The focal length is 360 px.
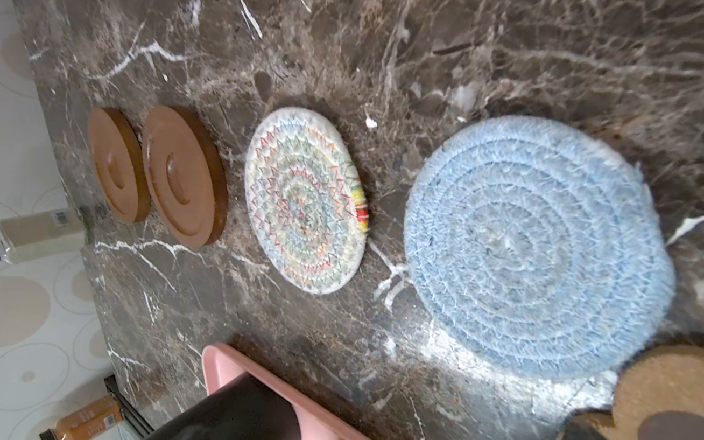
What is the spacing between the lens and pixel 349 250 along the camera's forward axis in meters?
0.206

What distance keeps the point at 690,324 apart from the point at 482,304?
0.074m

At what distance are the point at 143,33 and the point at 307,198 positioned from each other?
0.210 meters

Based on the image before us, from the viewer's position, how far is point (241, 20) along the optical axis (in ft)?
0.770

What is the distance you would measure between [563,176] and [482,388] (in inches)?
4.27

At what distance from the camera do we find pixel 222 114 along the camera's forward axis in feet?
0.890

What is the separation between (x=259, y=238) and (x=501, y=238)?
170 millimetres

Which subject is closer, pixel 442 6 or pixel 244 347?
pixel 442 6

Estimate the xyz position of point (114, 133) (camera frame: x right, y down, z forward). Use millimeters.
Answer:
(-224, -76, 373)

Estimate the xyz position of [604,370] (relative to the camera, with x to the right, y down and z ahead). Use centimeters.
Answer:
(9.9, 5.5, 13.1)

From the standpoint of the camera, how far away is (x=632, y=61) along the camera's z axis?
0.113m

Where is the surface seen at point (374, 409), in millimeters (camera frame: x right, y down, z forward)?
(16, 118, 235)

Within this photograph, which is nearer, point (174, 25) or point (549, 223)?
point (549, 223)

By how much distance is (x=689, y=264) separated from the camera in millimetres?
112

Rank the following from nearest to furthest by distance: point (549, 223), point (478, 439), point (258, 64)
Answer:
point (549, 223), point (478, 439), point (258, 64)

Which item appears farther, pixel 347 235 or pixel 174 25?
pixel 174 25

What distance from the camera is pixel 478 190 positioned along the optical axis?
0.492 feet

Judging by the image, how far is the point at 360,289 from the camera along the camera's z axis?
0.219 m

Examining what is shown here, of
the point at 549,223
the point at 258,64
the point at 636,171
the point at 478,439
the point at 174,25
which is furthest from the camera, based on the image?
the point at 174,25

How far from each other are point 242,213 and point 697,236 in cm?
26.2

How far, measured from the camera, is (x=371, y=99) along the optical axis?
18.5 cm

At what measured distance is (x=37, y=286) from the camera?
0.611m

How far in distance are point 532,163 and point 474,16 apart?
5.9 centimetres
